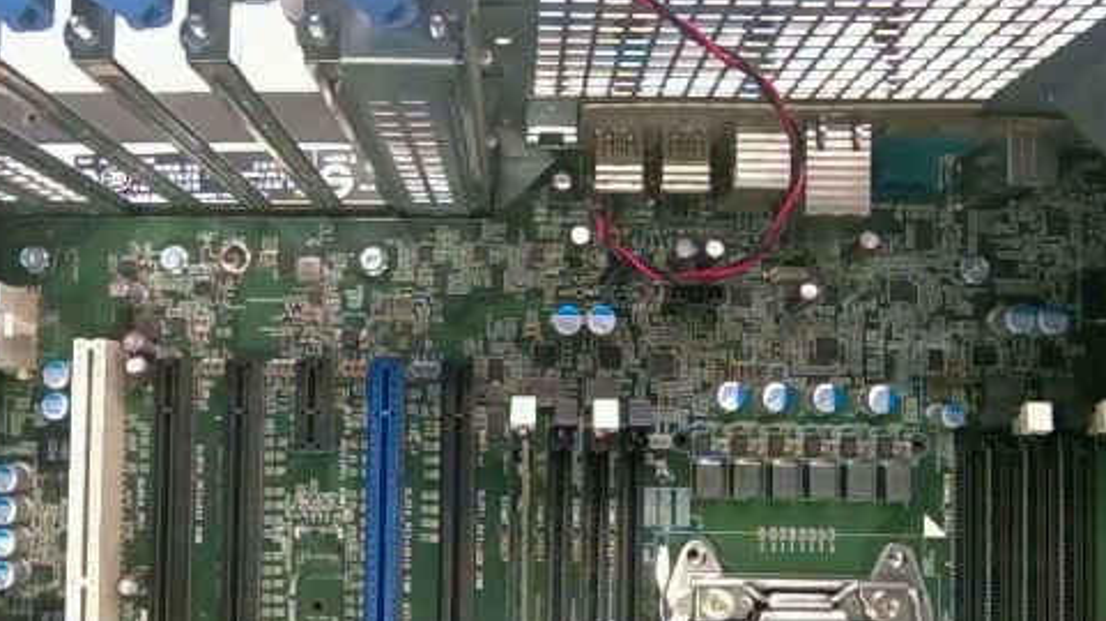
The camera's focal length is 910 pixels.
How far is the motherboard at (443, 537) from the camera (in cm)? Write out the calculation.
Actual span ≈ 27.1 cm
Edges: (11, 548), (963, 524)
Span in pixels = √((963 - 11)² + (548 - 524)²) = 952 px
Depth = focal length × actual span / span in pixels = 910 × 27.1 / 952 = 25.9 cm
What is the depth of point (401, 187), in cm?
23.3
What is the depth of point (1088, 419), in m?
0.241
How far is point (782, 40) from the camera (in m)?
0.188
